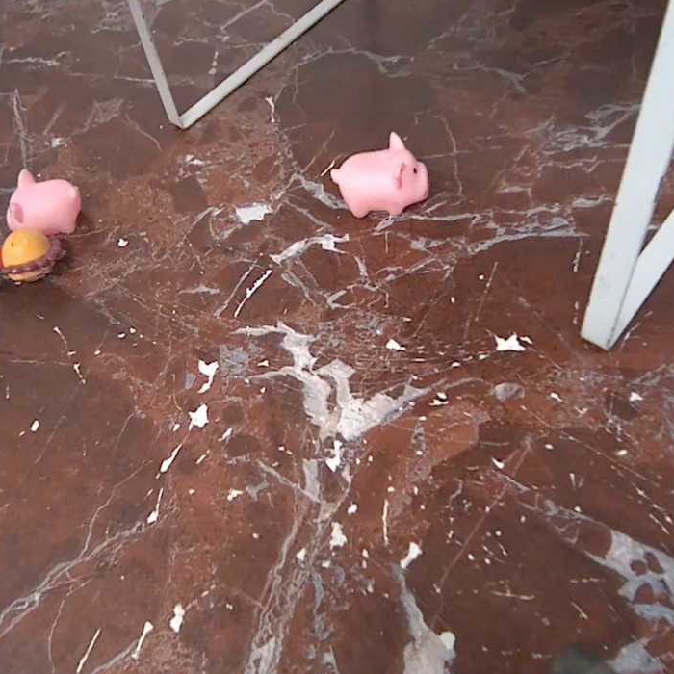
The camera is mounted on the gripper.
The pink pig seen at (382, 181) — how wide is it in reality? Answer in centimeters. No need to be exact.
Roughly 4 centimeters.
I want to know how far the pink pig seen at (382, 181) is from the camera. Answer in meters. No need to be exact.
The depth is 0.34 meters.
